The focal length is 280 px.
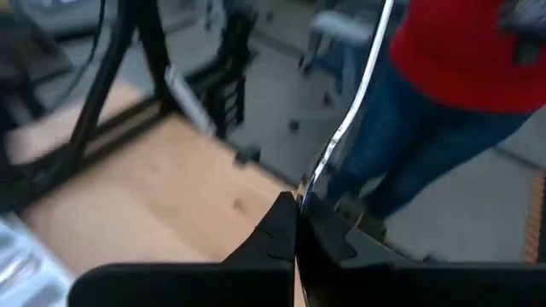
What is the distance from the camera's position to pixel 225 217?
46.2 centimetres

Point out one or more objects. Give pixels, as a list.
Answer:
- slim shiny utensil [345, 128]

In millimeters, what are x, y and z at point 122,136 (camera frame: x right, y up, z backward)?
(-298, 38, -536)

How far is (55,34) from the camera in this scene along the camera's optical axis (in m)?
0.663

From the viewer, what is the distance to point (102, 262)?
0.397 meters

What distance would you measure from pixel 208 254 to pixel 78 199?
241mm

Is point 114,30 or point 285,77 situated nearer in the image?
point 114,30

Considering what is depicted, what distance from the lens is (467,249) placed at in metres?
1.392

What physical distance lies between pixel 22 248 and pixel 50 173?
12.7 centimetres

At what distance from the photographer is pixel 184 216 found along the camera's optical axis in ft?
1.496

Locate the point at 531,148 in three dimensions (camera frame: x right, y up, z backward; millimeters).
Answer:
(1831, 55, -1950)

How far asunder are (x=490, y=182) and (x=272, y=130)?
1.400 m

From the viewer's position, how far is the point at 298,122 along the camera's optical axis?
1812 mm

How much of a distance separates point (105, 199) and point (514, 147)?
247.2 centimetres

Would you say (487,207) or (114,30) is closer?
(114,30)

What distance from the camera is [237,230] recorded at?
0.449 m

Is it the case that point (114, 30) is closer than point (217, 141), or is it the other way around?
point (114, 30)

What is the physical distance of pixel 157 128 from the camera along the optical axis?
577 millimetres
